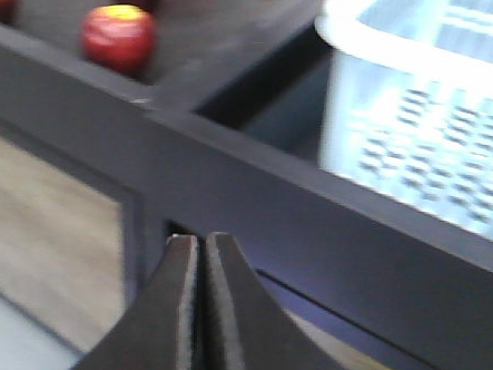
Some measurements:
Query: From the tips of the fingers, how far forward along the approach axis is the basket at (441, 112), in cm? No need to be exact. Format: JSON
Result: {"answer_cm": 24}
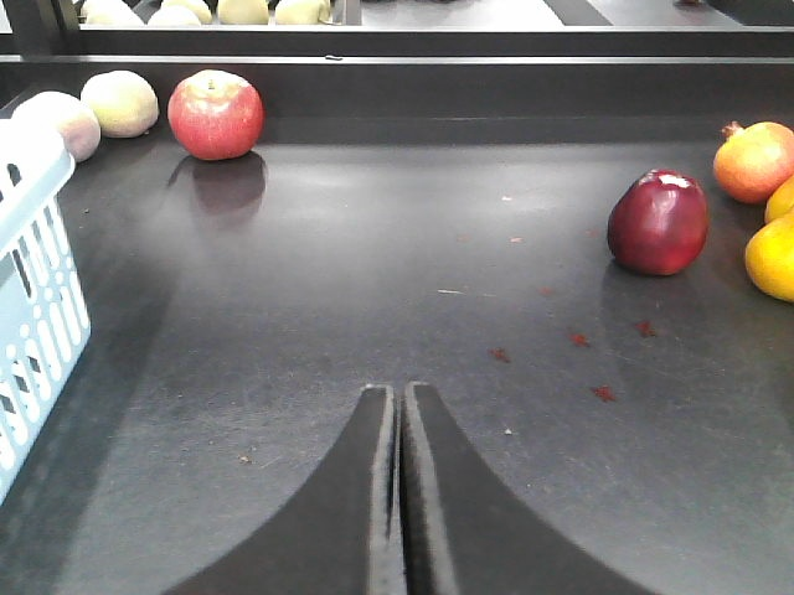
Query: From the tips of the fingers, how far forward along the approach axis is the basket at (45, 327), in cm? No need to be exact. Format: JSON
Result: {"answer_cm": 25}
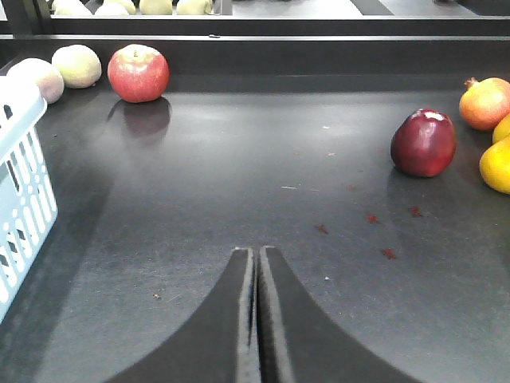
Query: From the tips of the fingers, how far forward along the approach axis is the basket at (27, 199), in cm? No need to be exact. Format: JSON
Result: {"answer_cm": 25}
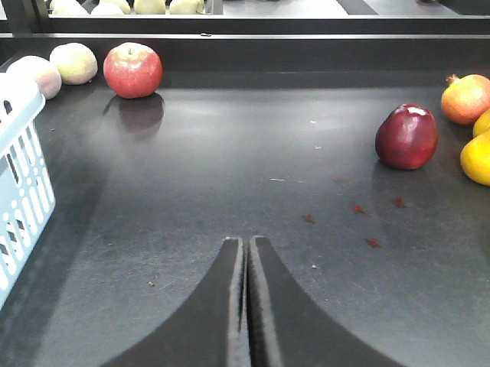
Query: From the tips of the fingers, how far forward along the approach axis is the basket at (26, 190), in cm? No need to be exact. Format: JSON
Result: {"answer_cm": 25}
